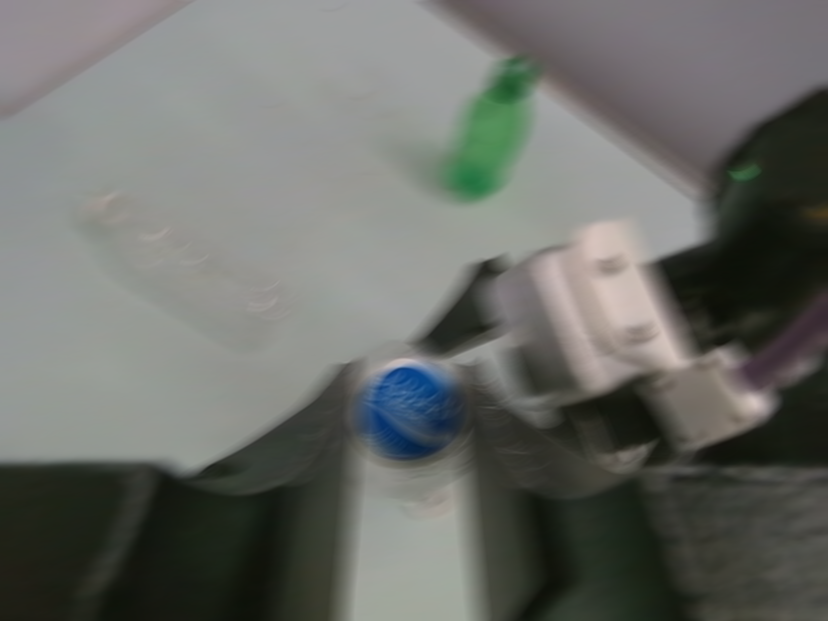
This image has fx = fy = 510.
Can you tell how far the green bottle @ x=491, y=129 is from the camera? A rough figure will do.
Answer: 45 centimetres.
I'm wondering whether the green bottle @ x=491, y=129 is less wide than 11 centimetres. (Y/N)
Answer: Y
